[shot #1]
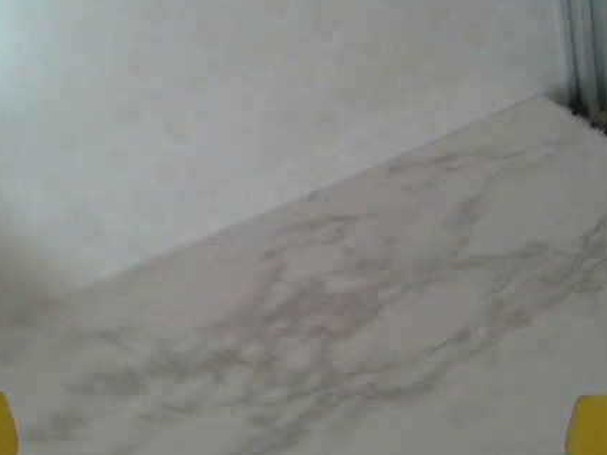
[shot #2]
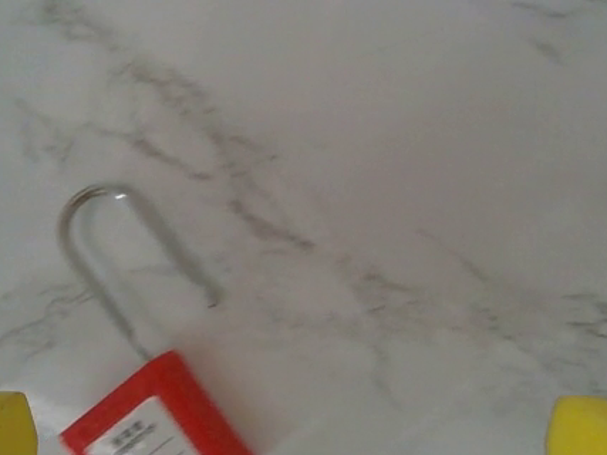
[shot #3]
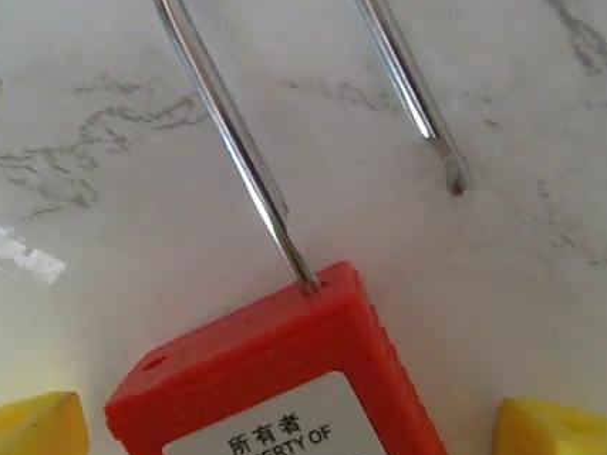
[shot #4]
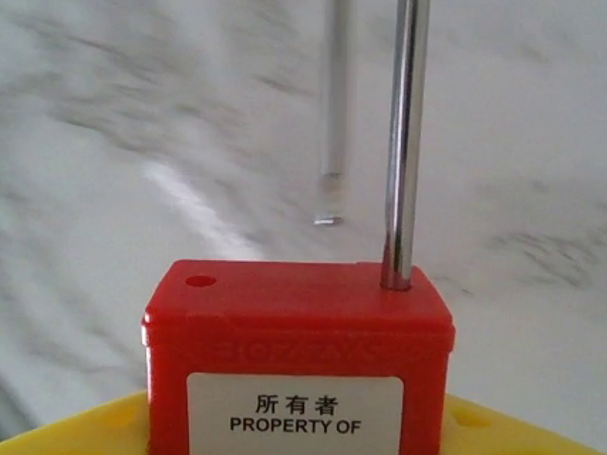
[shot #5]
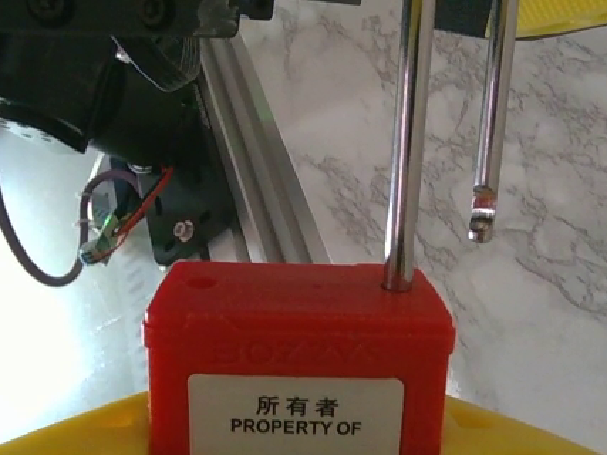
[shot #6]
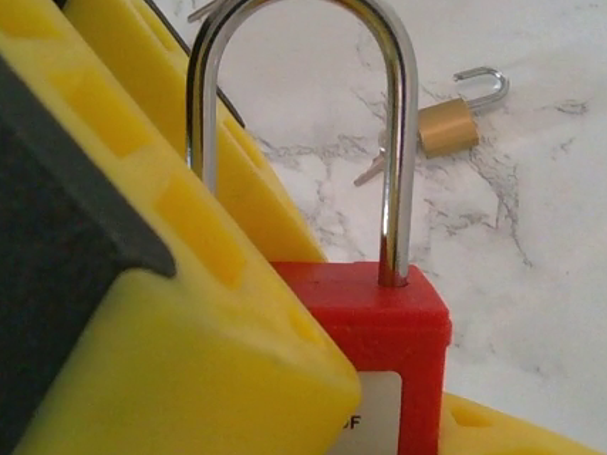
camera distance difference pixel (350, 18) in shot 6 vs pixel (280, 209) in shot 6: 0.211 meters.
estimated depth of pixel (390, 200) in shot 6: 0.076 meters.
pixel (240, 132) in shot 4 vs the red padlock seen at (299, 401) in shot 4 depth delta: 0.080 meters.
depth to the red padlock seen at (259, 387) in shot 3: 0.074 meters.
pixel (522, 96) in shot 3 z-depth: 0.085 meters.
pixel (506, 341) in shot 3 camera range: 0.093 meters.
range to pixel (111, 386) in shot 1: 0.472 meters.
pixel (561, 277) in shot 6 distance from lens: 0.232 meters.
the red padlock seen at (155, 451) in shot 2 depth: 0.162 meters.
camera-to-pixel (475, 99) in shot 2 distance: 0.173 meters.
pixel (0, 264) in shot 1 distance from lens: 0.560 meters.
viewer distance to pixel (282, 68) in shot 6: 0.302 meters.
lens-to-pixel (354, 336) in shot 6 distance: 0.068 meters.
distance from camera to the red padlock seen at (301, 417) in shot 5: 0.070 meters.
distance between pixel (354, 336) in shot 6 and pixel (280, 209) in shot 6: 0.031 meters.
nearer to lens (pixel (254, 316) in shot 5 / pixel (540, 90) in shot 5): Pixel (254, 316) in shot 5.
